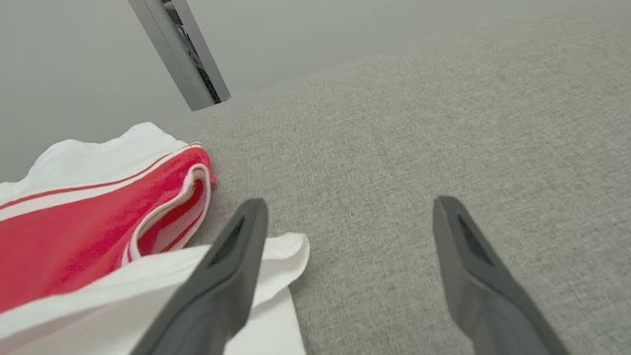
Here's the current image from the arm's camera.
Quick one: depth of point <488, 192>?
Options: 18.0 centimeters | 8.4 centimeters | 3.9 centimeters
18.0 centimeters
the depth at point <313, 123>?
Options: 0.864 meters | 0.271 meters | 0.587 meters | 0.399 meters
0.271 meters
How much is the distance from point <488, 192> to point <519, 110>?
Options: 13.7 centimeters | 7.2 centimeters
7.2 centimeters
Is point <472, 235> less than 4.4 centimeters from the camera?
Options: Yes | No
No
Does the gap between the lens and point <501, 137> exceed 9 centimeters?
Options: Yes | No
Yes
